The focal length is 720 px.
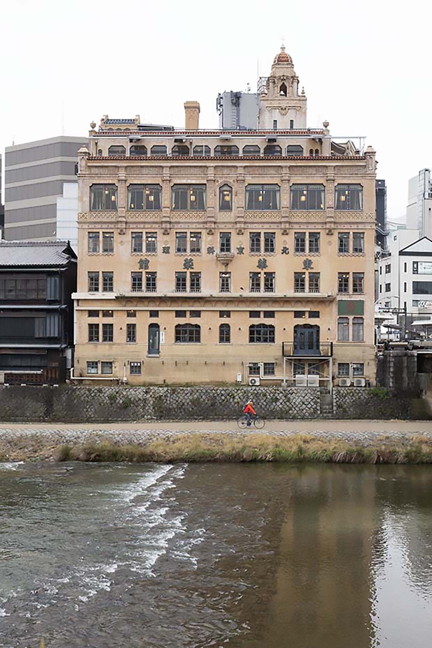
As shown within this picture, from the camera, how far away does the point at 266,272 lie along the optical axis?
65.5 metres

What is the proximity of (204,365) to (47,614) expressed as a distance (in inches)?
1698

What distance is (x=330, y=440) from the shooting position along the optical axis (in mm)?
47156

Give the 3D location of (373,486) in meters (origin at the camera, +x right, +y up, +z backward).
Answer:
(8.62, -8.87, -39.50)

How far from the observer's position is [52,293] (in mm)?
64000

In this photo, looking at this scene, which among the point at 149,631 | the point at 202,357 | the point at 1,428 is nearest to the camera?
the point at 149,631

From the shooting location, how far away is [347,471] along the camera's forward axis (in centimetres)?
4312

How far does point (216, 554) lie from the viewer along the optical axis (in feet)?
90.9

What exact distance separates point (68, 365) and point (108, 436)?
1957 cm

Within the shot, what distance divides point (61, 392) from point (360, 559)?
3755 cm

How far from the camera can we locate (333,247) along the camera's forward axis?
65.2 m

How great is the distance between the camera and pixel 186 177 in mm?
65625

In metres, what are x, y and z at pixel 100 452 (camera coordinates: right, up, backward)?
(-7.30, -8.11, -45.66)

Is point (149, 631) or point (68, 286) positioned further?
point (68, 286)

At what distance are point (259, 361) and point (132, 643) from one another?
4537 centimetres

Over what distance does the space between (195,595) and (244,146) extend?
5609cm

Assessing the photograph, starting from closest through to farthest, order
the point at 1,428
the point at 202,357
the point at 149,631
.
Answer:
the point at 149,631, the point at 1,428, the point at 202,357

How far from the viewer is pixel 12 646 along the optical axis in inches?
790

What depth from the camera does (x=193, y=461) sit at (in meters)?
45.0

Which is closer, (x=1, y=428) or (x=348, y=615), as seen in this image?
(x=348, y=615)

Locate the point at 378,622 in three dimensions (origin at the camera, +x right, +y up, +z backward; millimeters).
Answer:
(5027, -9198, -22297)

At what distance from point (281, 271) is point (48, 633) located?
157ft
